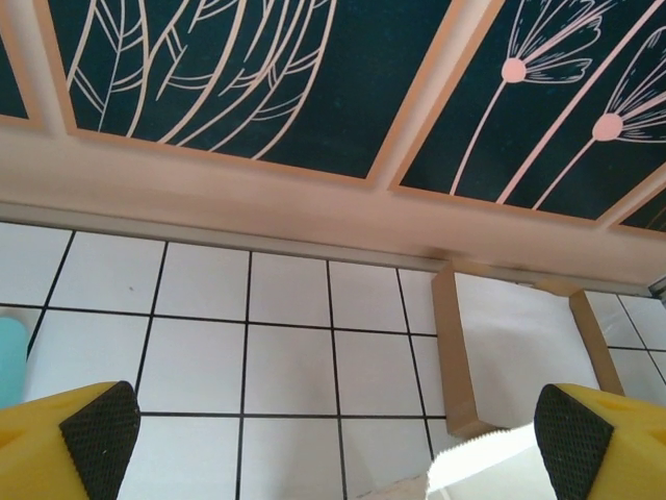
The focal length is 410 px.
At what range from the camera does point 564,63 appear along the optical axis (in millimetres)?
384

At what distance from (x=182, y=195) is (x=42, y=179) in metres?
0.150

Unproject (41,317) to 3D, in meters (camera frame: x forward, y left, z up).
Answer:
(0.399, 0.284, -0.063)

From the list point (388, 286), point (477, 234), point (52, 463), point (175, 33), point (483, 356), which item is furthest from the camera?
point (477, 234)

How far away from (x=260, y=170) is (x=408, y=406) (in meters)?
0.311

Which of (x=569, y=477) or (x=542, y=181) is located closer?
(x=569, y=477)

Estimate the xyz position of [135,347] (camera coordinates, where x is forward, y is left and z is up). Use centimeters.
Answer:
(40.9, 19.5, -9.5)

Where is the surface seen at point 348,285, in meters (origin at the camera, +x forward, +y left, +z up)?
(0.529, -0.022, -0.043)

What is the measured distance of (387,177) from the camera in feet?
1.600

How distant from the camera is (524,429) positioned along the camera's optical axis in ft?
0.575

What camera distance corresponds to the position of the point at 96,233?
470 millimetres

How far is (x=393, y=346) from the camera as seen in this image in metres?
0.496

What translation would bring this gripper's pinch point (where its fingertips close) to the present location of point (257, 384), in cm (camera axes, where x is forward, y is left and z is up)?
(32.8, 7.7, -10.2)

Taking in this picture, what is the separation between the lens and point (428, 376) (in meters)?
0.484

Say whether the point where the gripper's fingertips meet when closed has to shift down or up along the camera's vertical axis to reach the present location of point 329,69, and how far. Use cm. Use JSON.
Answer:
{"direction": "up", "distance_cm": 20.1}

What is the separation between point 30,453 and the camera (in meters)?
0.064

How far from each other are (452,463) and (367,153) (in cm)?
35.4

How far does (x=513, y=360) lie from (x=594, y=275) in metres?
0.321

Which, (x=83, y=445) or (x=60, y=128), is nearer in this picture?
(x=83, y=445)

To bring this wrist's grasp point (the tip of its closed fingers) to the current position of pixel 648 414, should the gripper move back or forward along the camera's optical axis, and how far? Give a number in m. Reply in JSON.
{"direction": "back", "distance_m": 0.019}

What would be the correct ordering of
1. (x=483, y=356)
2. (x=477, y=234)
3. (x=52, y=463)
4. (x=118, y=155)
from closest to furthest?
(x=52, y=463), (x=118, y=155), (x=483, y=356), (x=477, y=234)

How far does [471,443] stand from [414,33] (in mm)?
326

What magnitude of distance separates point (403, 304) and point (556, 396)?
0.453 m

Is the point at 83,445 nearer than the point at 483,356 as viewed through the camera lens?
Yes

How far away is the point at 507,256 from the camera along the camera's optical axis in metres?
0.634

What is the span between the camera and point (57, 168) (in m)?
0.442

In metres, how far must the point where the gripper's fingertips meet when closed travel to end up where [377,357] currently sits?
0.400
